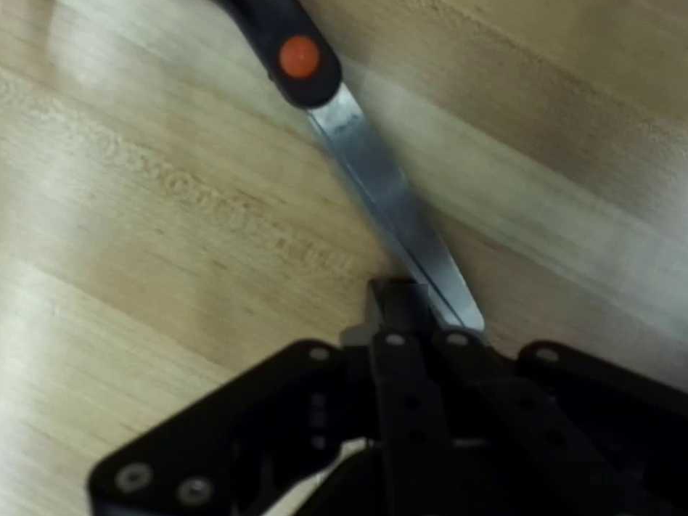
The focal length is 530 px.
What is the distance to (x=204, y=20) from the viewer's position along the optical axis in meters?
0.158

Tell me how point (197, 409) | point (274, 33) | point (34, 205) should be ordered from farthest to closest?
point (34, 205) → point (274, 33) → point (197, 409)

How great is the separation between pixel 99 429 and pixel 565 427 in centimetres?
15.4

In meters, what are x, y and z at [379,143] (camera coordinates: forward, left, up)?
(0.161, -0.011, 0.034)

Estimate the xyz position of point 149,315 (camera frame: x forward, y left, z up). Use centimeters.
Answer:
(17.4, 6.5, -1.9)

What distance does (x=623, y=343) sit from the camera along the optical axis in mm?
179

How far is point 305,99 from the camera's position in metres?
0.152

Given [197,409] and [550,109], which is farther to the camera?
[550,109]

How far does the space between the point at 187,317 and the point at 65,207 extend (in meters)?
0.053

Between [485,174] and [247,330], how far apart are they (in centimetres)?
9.1

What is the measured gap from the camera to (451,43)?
16.2 centimetres

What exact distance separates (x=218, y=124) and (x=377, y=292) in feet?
0.234

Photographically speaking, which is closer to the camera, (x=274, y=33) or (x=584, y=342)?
(x=274, y=33)

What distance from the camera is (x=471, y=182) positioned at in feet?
0.554

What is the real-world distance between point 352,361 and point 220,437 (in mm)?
43

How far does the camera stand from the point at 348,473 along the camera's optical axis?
0.290 ft

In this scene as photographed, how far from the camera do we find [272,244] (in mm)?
170

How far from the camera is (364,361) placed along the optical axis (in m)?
0.127

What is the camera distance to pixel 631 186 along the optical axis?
17.0 centimetres

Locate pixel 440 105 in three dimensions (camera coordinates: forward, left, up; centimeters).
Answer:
(16.5, -2.9, 4.6)

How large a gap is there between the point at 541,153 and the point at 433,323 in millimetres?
66

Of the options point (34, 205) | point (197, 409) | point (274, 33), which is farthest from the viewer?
point (34, 205)
